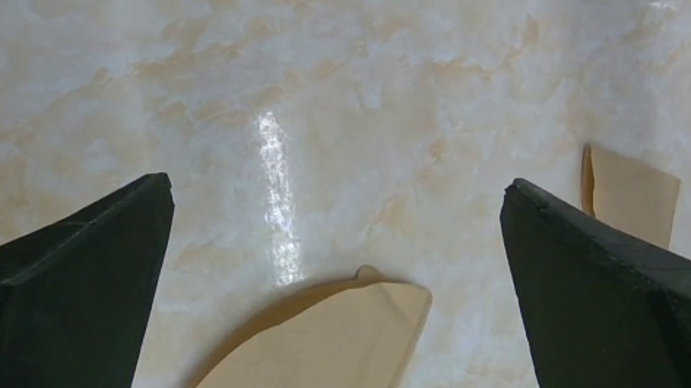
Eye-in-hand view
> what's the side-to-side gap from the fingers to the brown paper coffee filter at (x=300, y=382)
16 mm left
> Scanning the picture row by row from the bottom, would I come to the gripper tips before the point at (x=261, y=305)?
no
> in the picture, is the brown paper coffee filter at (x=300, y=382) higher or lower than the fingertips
lower
